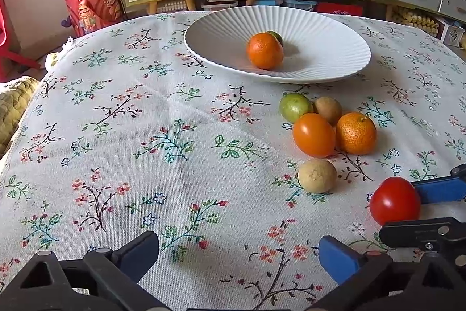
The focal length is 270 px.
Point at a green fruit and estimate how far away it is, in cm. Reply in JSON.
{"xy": [293, 105], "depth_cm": 21.7}
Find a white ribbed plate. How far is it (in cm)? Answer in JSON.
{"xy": [321, 49], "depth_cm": 29.6}
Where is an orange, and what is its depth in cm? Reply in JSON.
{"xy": [265, 54], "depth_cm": 25.4}
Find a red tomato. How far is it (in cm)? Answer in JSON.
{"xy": [394, 201], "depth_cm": 14.9}
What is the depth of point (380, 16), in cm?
124.6
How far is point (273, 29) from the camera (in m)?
0.324
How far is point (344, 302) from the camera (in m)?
0.063
